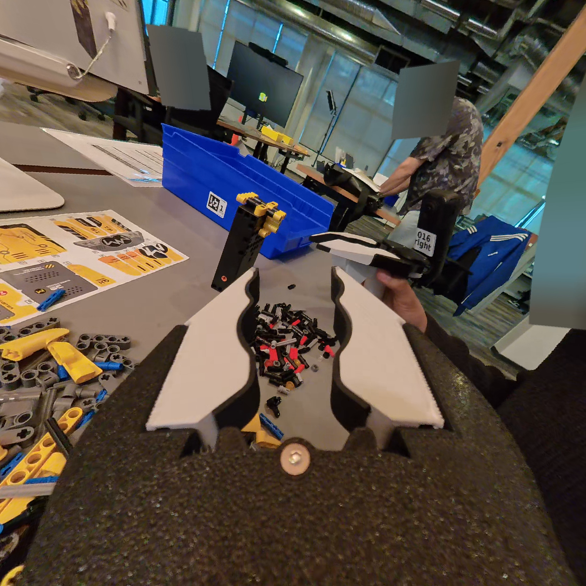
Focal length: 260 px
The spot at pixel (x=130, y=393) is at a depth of 2.7 inches.
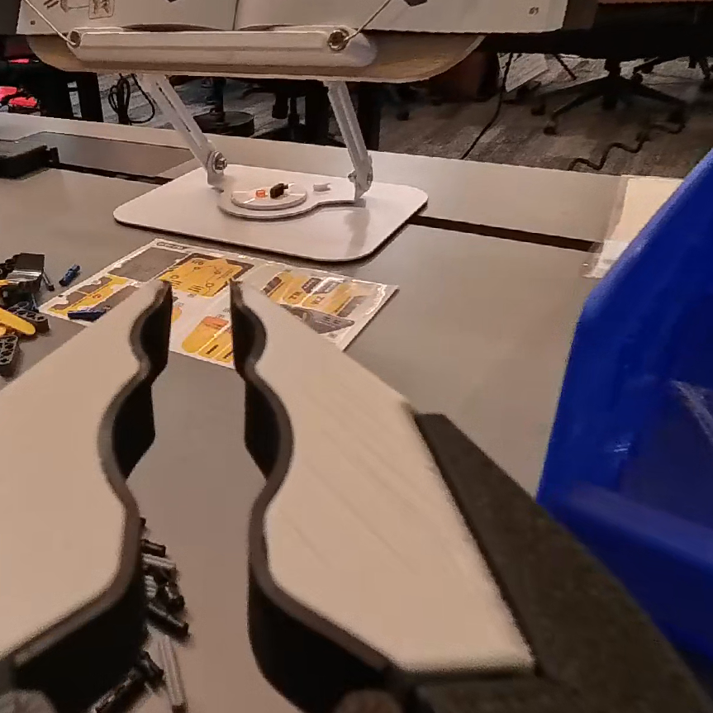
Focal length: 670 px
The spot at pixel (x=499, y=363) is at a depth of 14.2 inches.
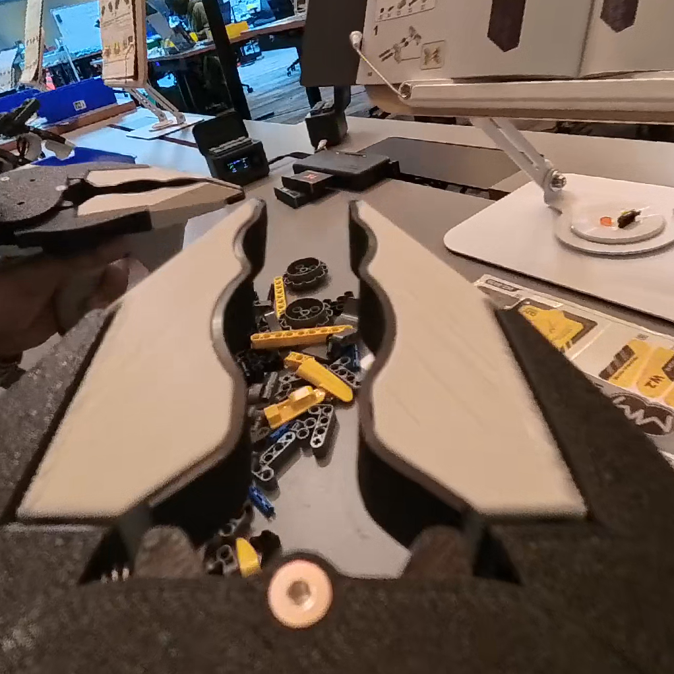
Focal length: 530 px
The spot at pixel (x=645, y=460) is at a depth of 2.9 inches.
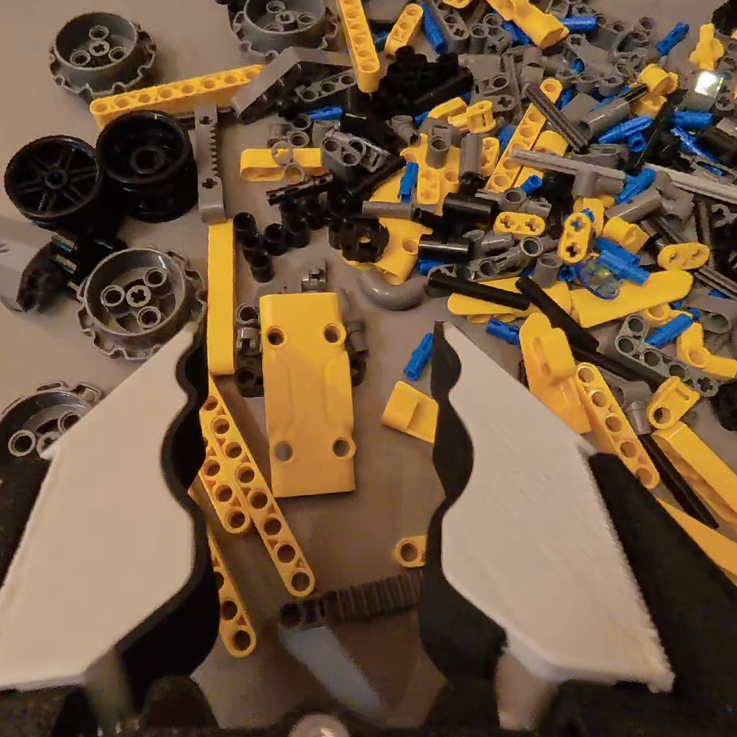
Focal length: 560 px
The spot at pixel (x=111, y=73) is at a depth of 7.8 inches.
